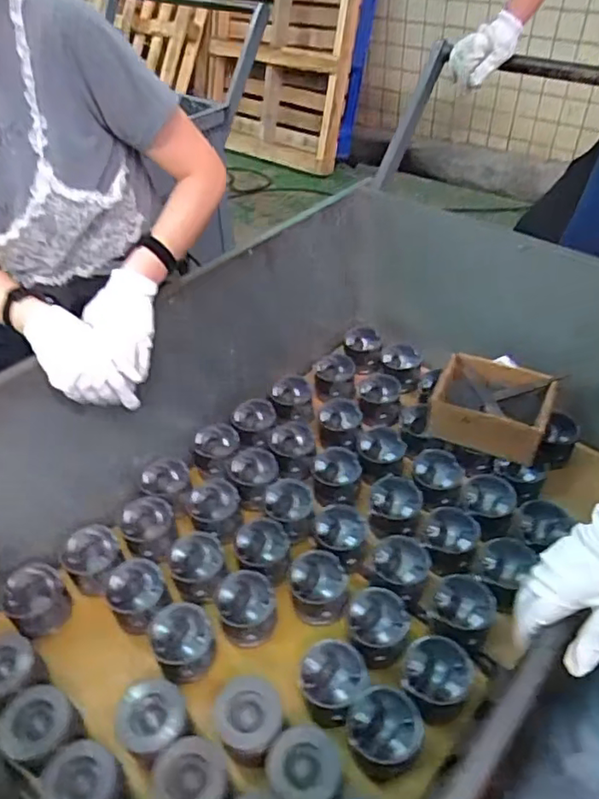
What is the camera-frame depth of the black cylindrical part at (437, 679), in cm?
81.4
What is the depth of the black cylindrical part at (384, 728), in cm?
76.4
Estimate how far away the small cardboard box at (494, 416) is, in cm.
107.9
